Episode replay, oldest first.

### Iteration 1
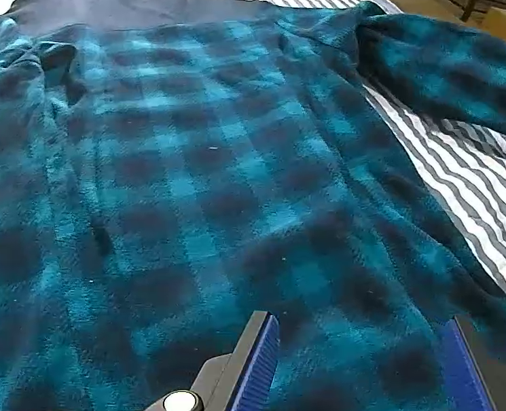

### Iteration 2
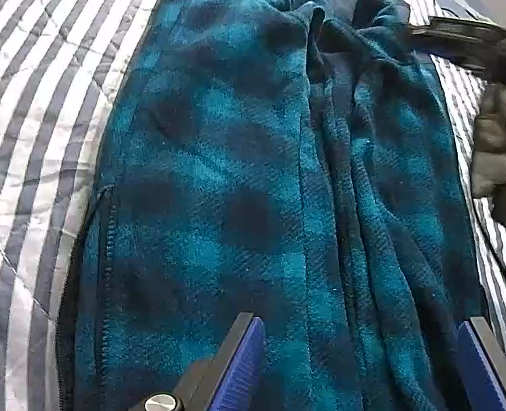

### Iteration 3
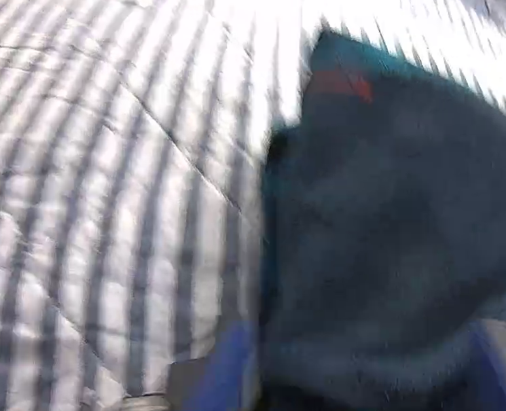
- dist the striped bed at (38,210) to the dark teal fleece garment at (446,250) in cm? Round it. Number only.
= 23
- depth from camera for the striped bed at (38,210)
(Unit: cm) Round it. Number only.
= 23
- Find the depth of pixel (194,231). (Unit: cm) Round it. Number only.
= 25
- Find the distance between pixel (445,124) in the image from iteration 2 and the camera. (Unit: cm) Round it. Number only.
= 35
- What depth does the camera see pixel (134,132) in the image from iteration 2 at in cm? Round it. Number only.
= 23
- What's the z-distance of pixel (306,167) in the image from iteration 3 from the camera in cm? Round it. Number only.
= 23
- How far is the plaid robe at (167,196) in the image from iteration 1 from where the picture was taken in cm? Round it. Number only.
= 28
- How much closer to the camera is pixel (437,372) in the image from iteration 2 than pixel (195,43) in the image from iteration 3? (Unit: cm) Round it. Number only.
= 12
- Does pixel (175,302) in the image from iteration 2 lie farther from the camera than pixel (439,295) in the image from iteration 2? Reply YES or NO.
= NO.
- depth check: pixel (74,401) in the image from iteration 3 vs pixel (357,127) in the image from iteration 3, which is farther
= pixel (357,127) in the image from iteration 3
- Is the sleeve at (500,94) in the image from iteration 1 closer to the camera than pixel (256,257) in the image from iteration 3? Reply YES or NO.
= NO.
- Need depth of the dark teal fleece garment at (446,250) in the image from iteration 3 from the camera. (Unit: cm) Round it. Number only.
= 20
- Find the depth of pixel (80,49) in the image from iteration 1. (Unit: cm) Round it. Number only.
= 38
